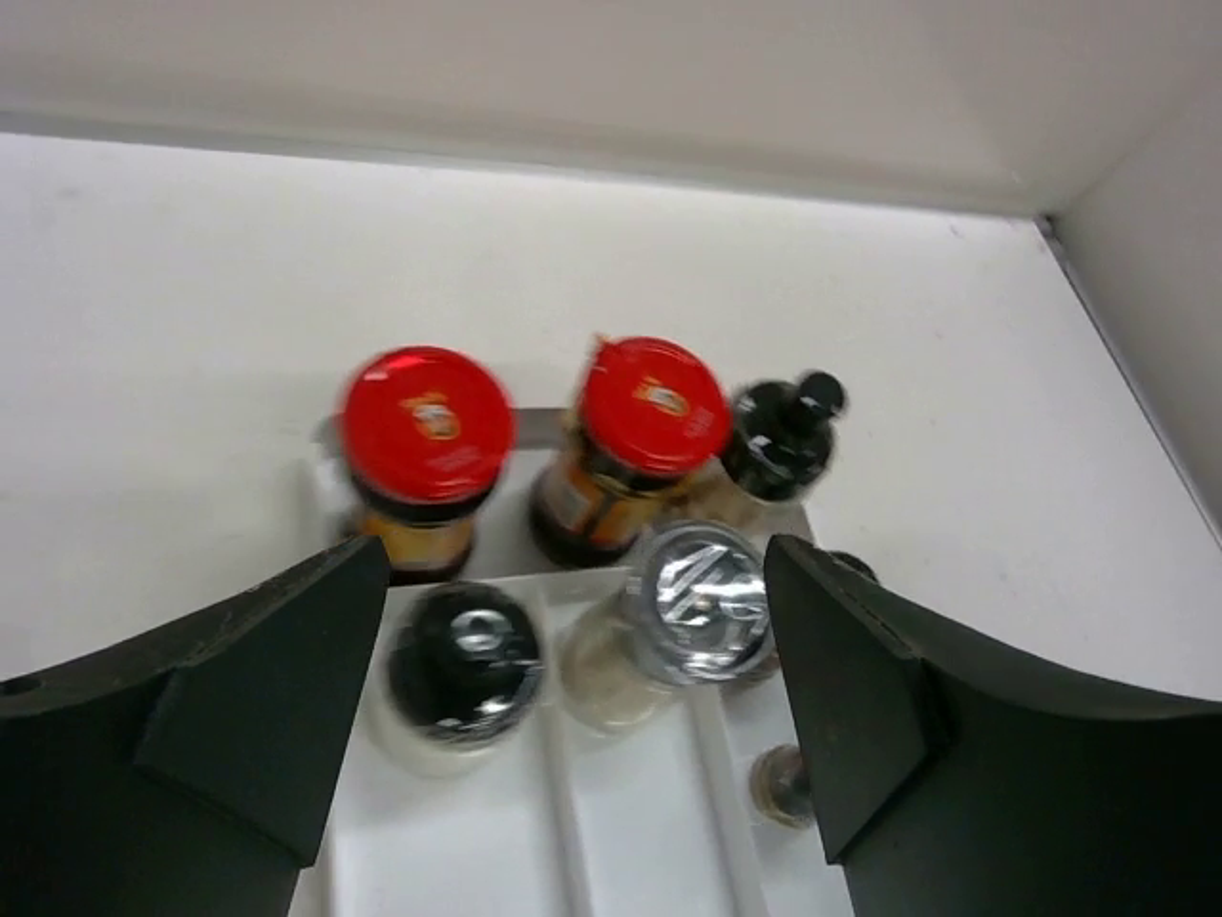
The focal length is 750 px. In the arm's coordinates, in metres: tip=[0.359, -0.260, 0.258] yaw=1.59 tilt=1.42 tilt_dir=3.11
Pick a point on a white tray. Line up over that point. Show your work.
White tray: at (579, 822)
Where the gripper would land: (473, 698)
Gap right in the image ≈ 0.070 m
Gap up in the image ≈ -0.028 m
Image right, in the arm's axes = (cos(yaw), sin(yaw)) = (cos(1.59), sin(1.59)) = (-0.019, 1.000)
Image up, in the arm's axes = (-sin(yaw), cos(yaw)) = (-1.000, -0.019)
Move = gap right · image right + gap up · image up = 0.070 · (-0.019, 1.000) + (-0.028) · (-1.000, -0.019) = (0.027, 0.071) m
New position = tip + move = (0.359, -0.260) + (0.027, 0.071) = (0.386, -0.189) m
Length of the move = √(0.027² + 0.071²) = 0.076 m
Lined up already (within 0.02 m)? 0.076 ≥ 0.02, so no
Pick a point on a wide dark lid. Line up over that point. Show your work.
Wide dark lid: at (464, 667)
Where the gripper would land: (473, 698)
Gap right in the image ≈ -0.004 m
Gap up in the image ≈ 0.009 m
Image right, in the arm's axes = (cos(yaw), sin(yaw)) = (cos(1.59), sin(1.59)) = (-0.019, 1.000)
Image up, in the arm's axes = (-sin(yaw), cos(yaw)) = (-1.000, -0.019)
Move = gap right · image right + gap up · image up = -0.004 · (-0.019, 1.000) + 0.009 · (-1.000, -0.019) = (-0.009, -0.004) m
New position = tip + move = (0.359, -0.260) + (-0.009, -0.004) = (0.350, -0.264) m
Length of the move = √((-0.009)² + (-0.004)²) = 0.010 m
Lined up already (within 0.02 m)? 0.010 < 0.02, so yes
